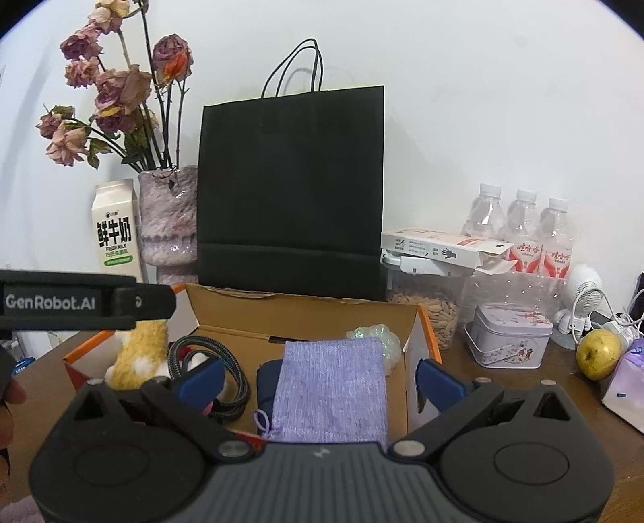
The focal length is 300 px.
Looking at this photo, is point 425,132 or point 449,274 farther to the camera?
point 425,132

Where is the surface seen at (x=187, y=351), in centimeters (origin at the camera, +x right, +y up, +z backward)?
(-13.3, -6.1, -27.0)

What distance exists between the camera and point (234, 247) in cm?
38.6

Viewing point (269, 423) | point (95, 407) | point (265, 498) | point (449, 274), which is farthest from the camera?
point (449, 274)

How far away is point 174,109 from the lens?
0.443 m

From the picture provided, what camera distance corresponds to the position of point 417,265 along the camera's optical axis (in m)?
0.336

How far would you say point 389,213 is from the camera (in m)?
0.438

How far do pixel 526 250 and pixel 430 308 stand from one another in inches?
7.00

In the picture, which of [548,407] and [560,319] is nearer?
[548,407]

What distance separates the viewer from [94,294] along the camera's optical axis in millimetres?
82

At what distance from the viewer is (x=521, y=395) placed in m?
0.075

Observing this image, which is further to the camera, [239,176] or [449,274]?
[239,176]

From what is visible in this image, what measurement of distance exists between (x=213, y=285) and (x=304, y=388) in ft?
0.753

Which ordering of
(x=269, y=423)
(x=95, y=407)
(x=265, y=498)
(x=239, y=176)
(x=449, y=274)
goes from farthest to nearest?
(x=239, y=176), (x=449, y=274), (x=269, y=423), (x=95, y=407), (x=265, y=498)

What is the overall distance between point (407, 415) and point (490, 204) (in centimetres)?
31.0

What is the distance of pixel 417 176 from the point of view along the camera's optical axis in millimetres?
409

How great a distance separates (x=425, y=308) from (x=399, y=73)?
1.152 feet

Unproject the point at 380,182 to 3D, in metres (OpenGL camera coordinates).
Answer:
(0.063, 0.119, -0.310)

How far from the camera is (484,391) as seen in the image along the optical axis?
3.05 inches

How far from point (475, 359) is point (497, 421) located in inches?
12.41

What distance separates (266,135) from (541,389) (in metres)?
0.370

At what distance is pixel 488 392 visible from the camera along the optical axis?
7.7cm

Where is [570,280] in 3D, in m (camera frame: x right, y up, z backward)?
(0.393, 0.016, -0.354)
